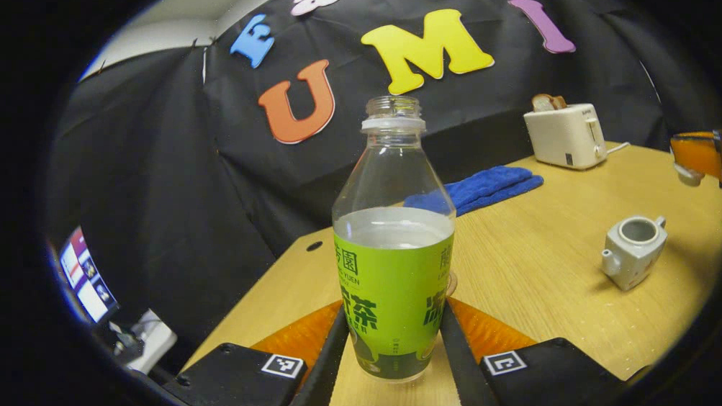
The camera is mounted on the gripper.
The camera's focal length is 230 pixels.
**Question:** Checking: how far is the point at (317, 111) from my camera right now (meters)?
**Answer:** 0.625 m

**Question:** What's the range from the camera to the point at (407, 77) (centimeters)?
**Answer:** 51.3 cm

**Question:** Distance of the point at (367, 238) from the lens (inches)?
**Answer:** 3.5 in

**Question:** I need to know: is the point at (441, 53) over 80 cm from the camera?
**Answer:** no

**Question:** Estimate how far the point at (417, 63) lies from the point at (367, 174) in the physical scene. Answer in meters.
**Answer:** 0.585 m

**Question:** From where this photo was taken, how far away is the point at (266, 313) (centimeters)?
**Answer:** 33.4 cm

